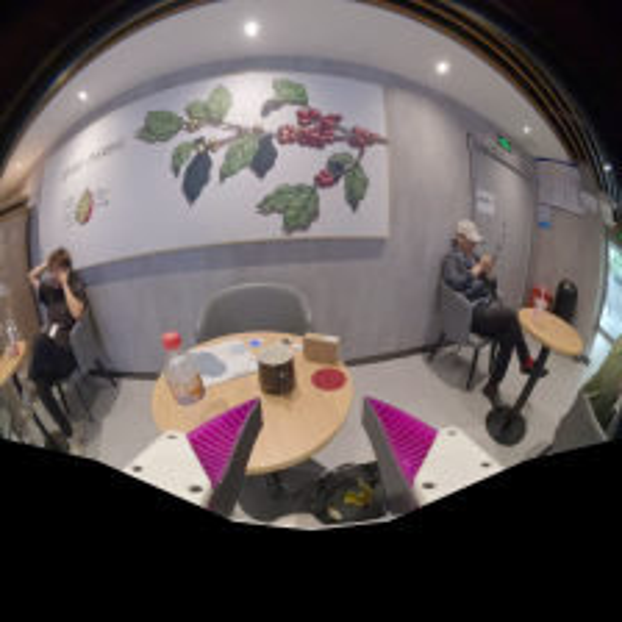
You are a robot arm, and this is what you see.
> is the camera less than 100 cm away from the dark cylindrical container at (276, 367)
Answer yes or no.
Yes
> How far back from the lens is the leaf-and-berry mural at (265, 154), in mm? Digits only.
1207
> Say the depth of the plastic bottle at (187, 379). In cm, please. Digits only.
34.7
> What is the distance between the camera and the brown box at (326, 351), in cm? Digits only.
68.6
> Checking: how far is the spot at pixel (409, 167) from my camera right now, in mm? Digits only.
1438
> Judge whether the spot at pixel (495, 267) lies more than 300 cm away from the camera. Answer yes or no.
No
